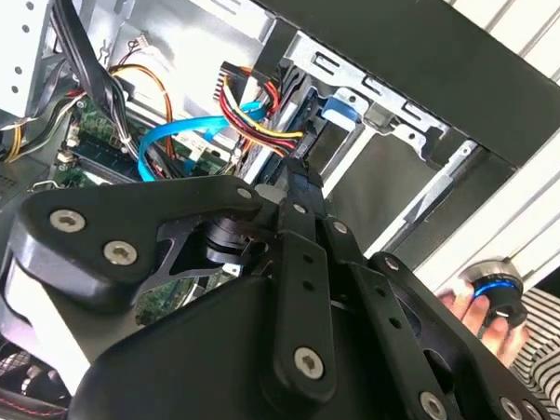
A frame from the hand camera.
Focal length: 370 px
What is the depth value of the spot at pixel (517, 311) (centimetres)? Looks like 40.2 cm.
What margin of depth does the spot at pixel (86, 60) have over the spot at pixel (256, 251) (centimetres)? My estimate is 8.7 cm.
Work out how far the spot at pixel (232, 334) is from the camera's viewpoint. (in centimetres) It's 7.0 cm away.
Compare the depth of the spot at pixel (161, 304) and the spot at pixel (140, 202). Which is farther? It would be the spot at pixel (161, 304).
